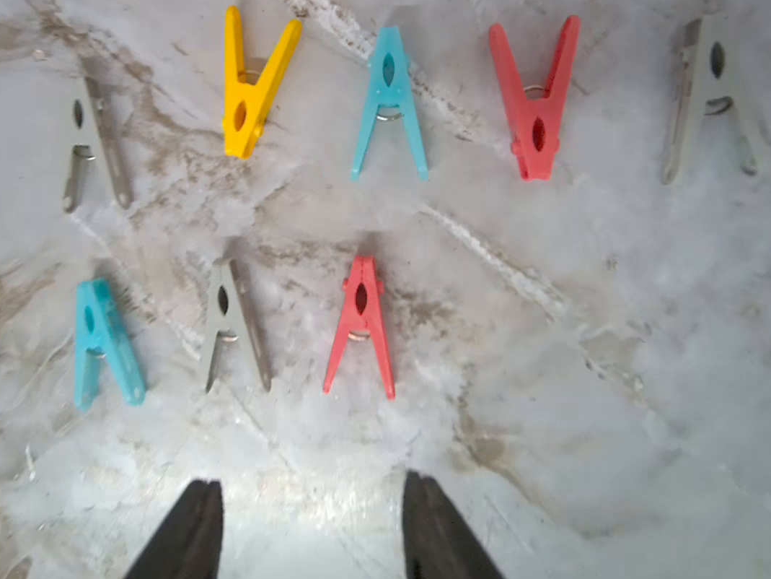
Going to the red clothespin near 534,113 after the pale grey clothespin near 101,149, would the gripper head right or left?
Answer: right
Would moving the gripper right in the camera's view bring it closer to the pale grey clothespin near 101,149?
Answer: no
